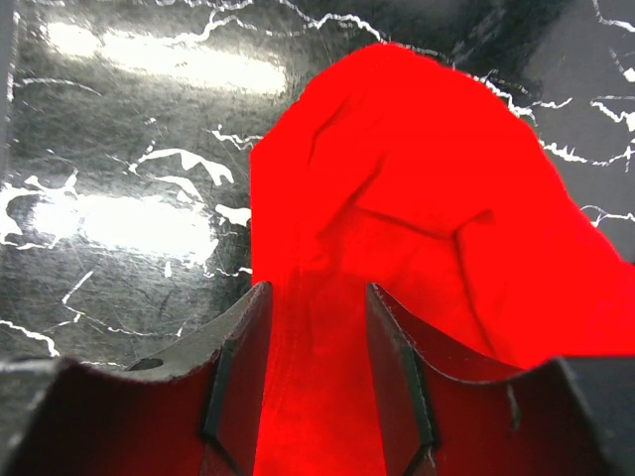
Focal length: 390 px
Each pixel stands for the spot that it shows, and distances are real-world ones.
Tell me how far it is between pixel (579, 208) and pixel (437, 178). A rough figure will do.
My estimate is 8 centimetres.
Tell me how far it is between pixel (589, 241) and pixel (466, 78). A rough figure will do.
My estimate is 9 centimetres.
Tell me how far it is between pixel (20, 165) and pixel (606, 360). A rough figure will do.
My estimate is 19 centimetres.
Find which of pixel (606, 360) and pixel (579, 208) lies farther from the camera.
That's pixel (579, 208).
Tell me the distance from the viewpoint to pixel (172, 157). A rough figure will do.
I'd estimate 16 centimetres.
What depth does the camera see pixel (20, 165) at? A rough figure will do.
It's roughly 15 centimetres from the lens.
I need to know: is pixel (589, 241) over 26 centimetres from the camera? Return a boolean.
False
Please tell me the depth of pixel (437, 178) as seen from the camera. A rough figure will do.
That's 16 centimetres.
